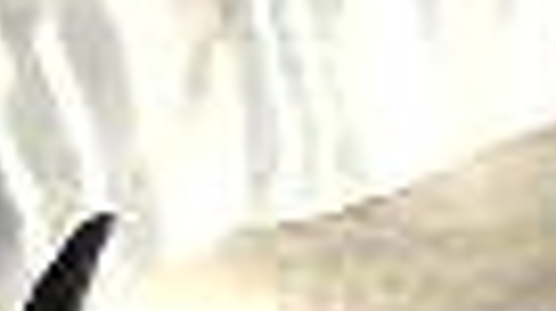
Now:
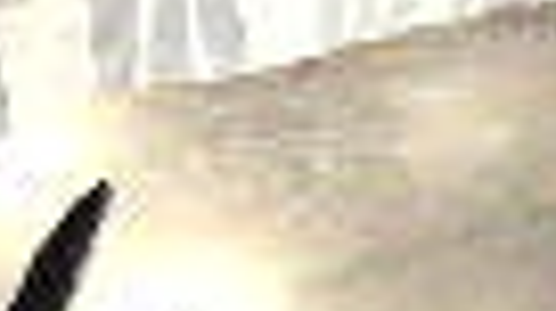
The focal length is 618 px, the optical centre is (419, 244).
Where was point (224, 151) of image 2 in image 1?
[313, 251]
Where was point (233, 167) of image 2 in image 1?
[319, 266]
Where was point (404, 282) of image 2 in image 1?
out of view
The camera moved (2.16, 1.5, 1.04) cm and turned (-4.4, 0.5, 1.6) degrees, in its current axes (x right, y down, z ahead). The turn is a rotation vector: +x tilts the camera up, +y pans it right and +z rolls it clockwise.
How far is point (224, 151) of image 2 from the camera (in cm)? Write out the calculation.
Same point in image 1: (313, 251)
Lens distortion: small
With the camera's turn undone = (313, 251) rotated by (4.4, -0.5, -1.6) degrees = (307, 207)
Shift in x = 307 - 224 = 83 px
Pixels from centre = 307 - 419 = -112 px
Depth = (focal length * move right - pixels from centre * move ahead) / shift = (618 * 2.16 - (-112) * 1.04) / 83 = (1334.88 - (-116.48)) / 83 = 1451.36 / 83 = 17.5 cm
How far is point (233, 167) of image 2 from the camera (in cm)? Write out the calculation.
Same point in image 1: (319, 266)
Lens distortion: small
With the camera's turn undone = (319, 266) rotated by (4.4, -0.5, -1.6) degrees = (313, 221)
Shift in x = 313 - 233 = 80 px
Pixels from centre = 313 - 419 = -106 px
Depth = (focal length * move right - pixels from centre * move ahead) / shift = (618 * 2.16 - (-106) * 1.04) / 80 = (1334.88 - (-110.24)) / 80 = 1445.12 / 80 = 18.1 cm
